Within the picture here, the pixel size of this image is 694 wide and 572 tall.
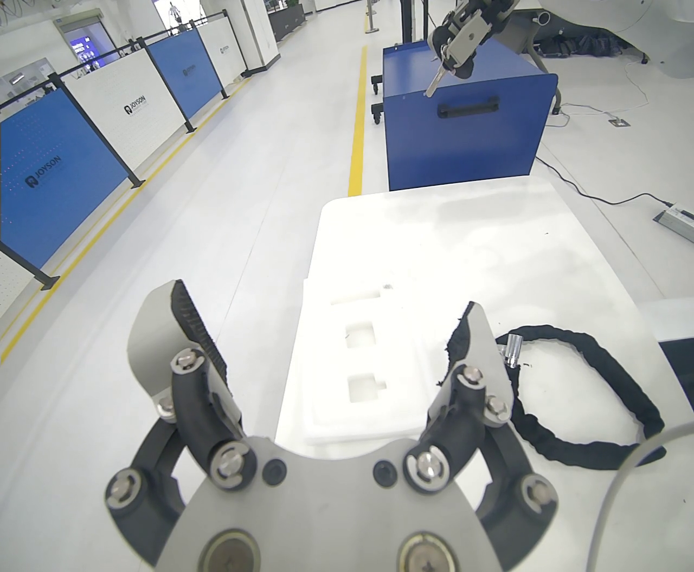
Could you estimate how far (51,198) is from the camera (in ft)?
6.812

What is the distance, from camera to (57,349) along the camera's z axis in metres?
1.525

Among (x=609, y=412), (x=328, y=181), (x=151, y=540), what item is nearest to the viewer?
(x=151, y=540)

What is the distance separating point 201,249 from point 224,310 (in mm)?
639

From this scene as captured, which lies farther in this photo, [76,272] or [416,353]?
[76,272]

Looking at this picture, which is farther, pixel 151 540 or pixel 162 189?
pixel 162 189

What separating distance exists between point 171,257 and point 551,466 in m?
2.150

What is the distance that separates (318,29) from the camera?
5.896 meters

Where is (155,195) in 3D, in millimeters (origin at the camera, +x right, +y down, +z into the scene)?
(-1804, -974, 2578)

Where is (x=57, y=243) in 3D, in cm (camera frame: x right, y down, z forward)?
(-245.1, -41.9, 215.0)

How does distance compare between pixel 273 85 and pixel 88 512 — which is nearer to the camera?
pixel 88 512

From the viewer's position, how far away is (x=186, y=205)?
2278 mm

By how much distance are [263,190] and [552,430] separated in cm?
222.5

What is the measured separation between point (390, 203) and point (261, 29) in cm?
648.8

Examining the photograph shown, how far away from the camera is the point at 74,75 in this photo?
86.67 inches

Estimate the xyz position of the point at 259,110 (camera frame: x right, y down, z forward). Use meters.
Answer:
(-1.010, -2.504, 3.509)

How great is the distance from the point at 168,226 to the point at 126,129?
67.47 inches

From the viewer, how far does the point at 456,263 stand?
0.539m

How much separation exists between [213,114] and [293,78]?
4.773 ft

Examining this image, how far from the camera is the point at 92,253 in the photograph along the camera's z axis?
7.070 ft

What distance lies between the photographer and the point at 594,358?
354mm

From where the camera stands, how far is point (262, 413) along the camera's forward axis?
105.4cm

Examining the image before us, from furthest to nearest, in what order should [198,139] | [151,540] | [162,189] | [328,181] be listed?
[198,139] > [162,189] > [328,181] > [151,540]
